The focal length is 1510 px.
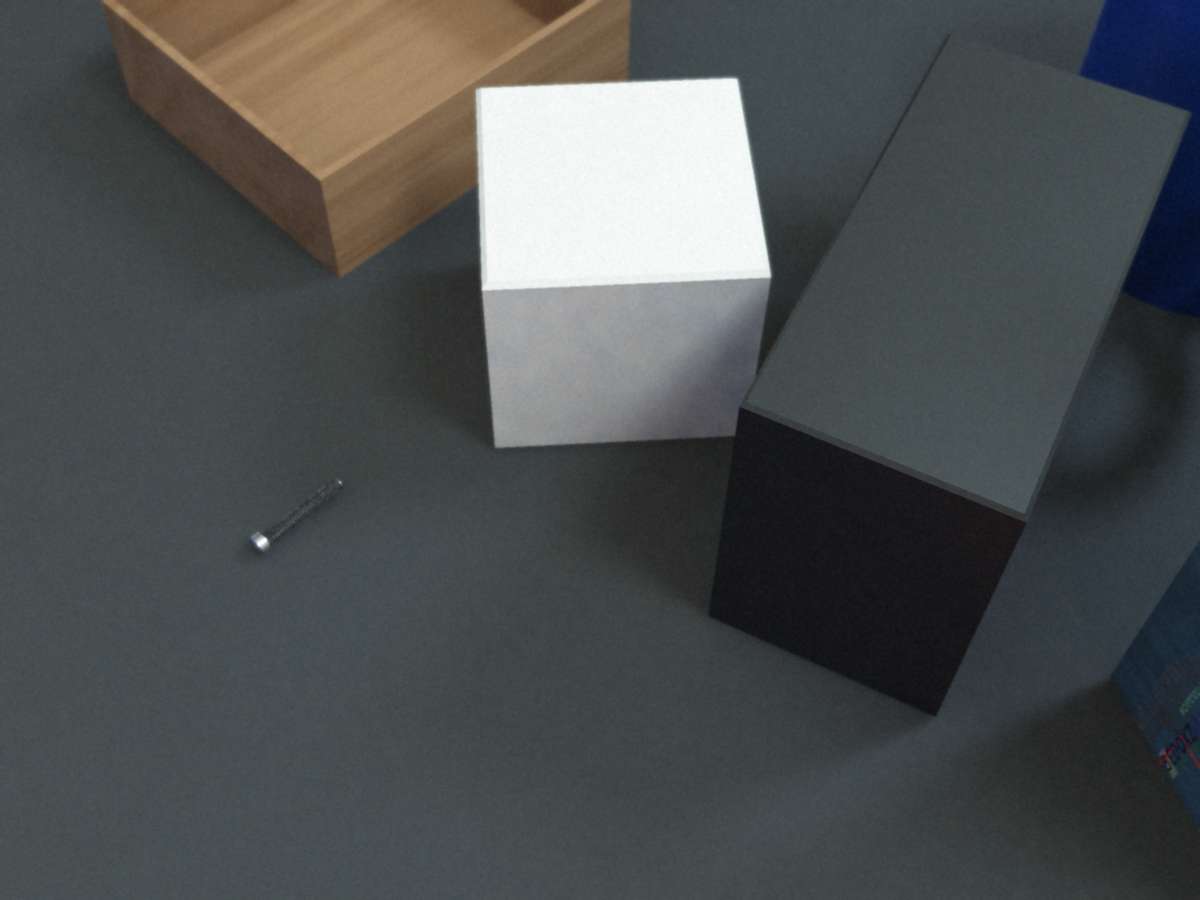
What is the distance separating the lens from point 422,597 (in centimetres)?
29.9

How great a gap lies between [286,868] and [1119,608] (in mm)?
167

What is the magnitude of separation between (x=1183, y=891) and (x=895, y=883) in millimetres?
51

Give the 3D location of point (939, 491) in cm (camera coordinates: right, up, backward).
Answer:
(5.2, -0.6, -23.1)

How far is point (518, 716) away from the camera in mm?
284

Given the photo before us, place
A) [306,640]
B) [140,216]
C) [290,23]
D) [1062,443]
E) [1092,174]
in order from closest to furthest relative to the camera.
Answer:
[1092,174], [306,640], [1062,443], [140,216], [290,23]

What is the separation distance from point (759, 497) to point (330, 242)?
0.131 m

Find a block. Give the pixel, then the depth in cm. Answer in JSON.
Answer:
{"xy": [618, 260], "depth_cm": 27.8}

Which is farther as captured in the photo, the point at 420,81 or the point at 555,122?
the point at 420,81

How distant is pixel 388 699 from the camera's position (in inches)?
11.26

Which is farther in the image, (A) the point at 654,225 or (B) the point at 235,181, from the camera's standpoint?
(B) the point at 235,181

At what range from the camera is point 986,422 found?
236mm

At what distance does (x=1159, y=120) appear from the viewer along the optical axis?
274 millimetres

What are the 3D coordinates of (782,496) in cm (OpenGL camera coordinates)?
(3.0, -0.8, -25.2)

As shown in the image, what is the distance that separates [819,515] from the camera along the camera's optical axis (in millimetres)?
251

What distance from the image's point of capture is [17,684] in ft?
0.942

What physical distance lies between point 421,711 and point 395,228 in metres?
0.120

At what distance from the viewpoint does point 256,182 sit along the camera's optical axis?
1.140 ft
